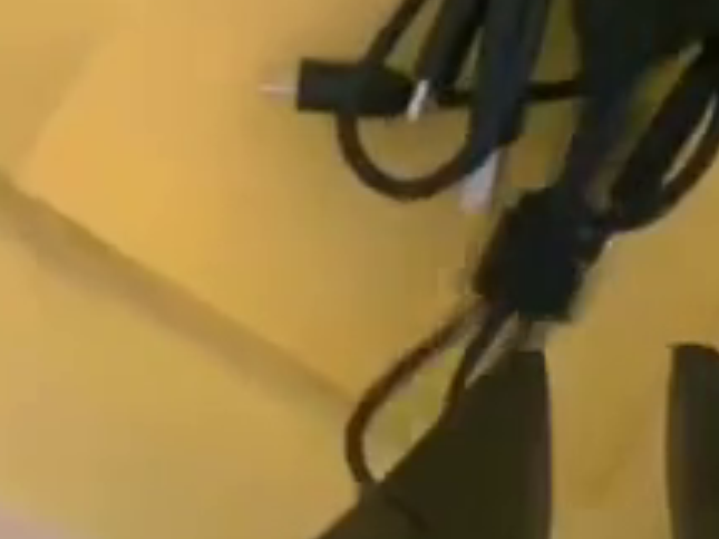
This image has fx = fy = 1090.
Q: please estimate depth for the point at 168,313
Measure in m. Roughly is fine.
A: 0.22 meters
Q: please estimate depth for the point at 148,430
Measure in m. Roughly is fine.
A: 0.19 meters
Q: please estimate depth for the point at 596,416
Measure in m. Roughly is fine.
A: 0.22 meters
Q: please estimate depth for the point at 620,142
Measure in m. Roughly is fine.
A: 0.19 meters
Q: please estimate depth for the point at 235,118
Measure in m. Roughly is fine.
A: 0.21 meters
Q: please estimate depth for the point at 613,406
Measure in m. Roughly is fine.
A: 0.22 meters
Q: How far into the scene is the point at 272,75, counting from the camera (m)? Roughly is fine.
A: 0.21 meters
